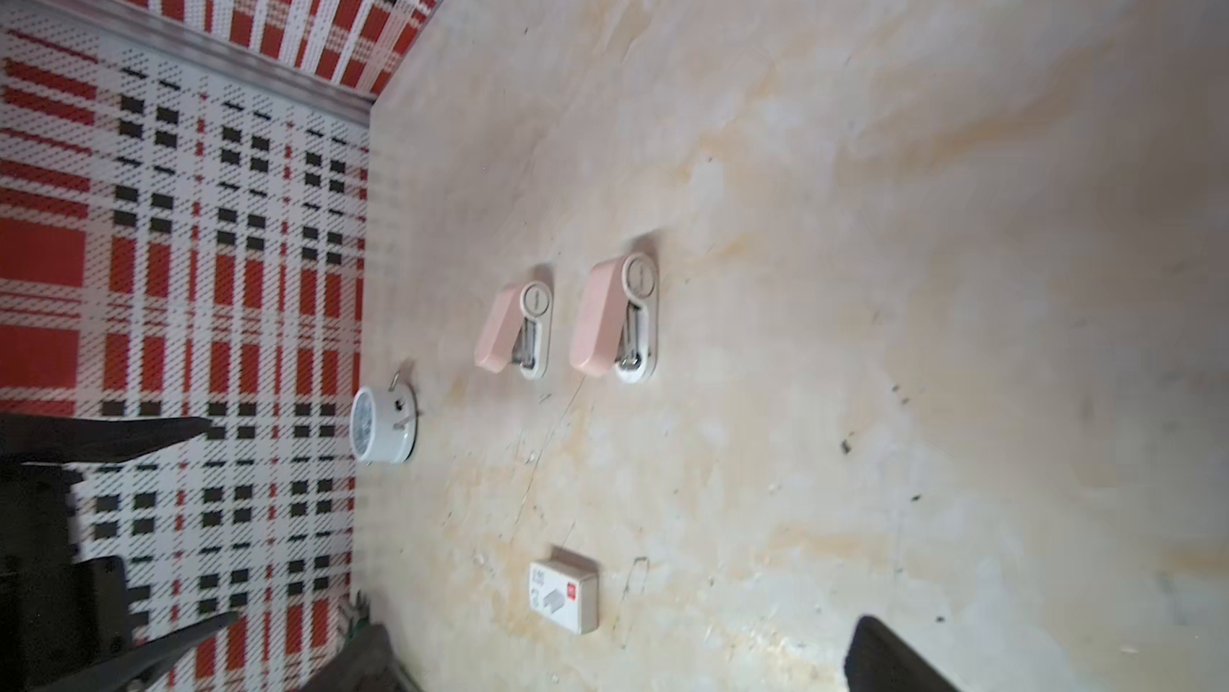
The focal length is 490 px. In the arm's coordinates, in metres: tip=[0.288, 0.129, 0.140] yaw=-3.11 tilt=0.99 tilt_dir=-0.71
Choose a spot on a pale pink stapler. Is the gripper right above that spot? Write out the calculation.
Pale pink stapler: pixel (614, 335)
Spot straight below the gripper: (878, 554)
Error right in the image ≈ -0.114 m
Error up in the image ≈ 0.094 m
Image right, in the arm's axes = (cos(yaw), sin(yaw)) = (cos(-3.11), sin(-3.11)) = (-1.000, -0.032)
Image up, in the arm's axes = (-sin(yaw), cos(yaw)) = (0.032, -1.000)
Move = error right * image right + error up * image up = -0.114 * (-1.000, -0.032) + 0.094 * (0.032, -1.000) = (0.117, -0.090) m
Target = tip + move = (0.288, 0.129) + (0.117, -0.090) = (0.405, 0.039) m
Distance to move = sqrt(0.117^2 + (-0.090)^2) = 0.148 m
Lined up (within 0.02 m)? 0.148 >= 0.02, so no
